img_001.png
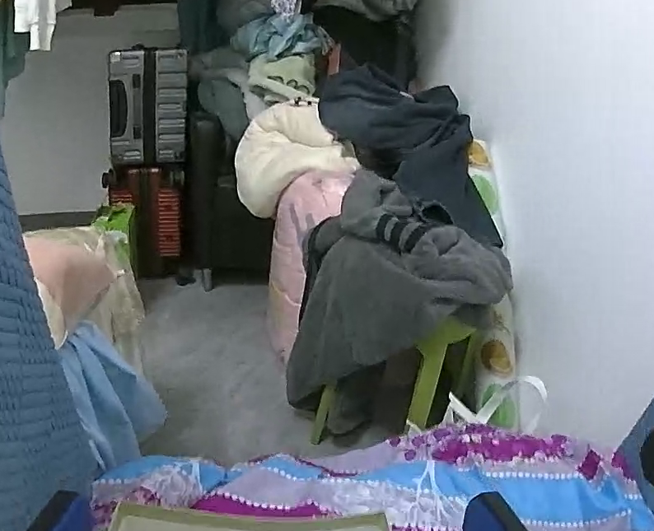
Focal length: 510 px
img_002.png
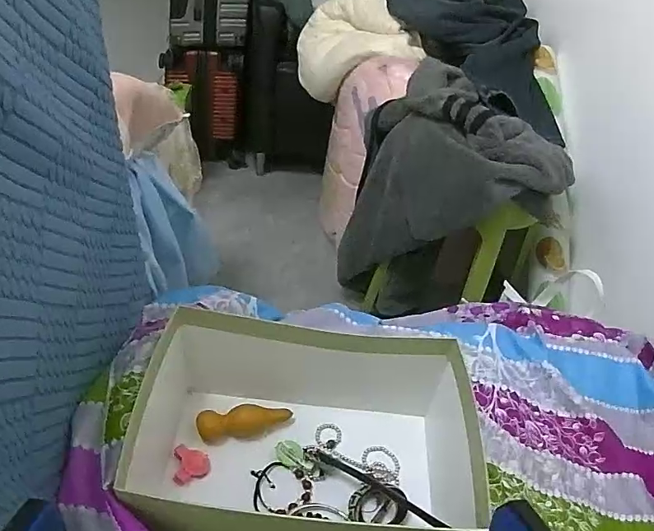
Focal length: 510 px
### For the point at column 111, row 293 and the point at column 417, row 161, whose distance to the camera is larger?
the point at column 417, row 161

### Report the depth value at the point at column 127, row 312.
0.45 m

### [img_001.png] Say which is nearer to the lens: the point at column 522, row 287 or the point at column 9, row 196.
the point at column 9, row 196

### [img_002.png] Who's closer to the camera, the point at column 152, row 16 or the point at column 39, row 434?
the point at column 39, row 434

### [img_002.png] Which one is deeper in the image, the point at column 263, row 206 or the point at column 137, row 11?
the point at column 137, row 11

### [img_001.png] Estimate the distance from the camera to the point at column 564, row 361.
0.91 m

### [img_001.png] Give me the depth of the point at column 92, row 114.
1.97 m

